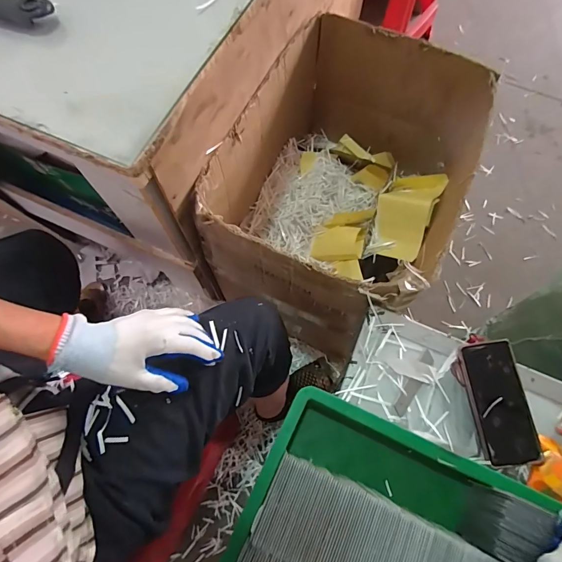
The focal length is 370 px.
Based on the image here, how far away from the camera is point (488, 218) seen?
1.205 meters

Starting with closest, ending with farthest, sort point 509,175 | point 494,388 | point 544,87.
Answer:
1. point 494,388
2. point 509,175
3. point 544,87

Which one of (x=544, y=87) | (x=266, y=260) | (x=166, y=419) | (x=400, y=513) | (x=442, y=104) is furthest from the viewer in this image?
(x=544, y=87)

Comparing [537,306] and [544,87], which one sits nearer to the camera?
[537,306]

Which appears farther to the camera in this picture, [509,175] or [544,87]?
[544,87]

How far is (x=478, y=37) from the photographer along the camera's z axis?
59.61 inches

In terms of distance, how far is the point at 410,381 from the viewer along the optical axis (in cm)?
53.4

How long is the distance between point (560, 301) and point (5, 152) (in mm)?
1253

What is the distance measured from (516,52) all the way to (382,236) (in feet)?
4.259

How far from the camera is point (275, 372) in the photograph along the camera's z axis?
572 millimetres

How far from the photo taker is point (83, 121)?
1.211ft

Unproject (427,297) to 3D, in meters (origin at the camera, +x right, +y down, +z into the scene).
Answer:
(0.469, 0.053, 1.162)

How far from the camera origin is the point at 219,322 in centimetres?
51.2

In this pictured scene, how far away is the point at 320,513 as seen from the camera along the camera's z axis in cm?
39.5

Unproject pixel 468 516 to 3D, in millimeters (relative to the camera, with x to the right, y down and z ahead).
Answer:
(226, 282, 440)

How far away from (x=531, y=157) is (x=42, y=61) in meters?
1.486

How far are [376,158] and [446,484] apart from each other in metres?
0.774

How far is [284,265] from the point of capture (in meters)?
0.599

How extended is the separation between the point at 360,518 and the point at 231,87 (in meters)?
0.618

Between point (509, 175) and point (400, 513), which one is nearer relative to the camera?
point (400, 513)

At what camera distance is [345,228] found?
83.0 cm

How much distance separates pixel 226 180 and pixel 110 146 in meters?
0.350

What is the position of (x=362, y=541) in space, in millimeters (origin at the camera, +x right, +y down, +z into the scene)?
(85, 269, 386)
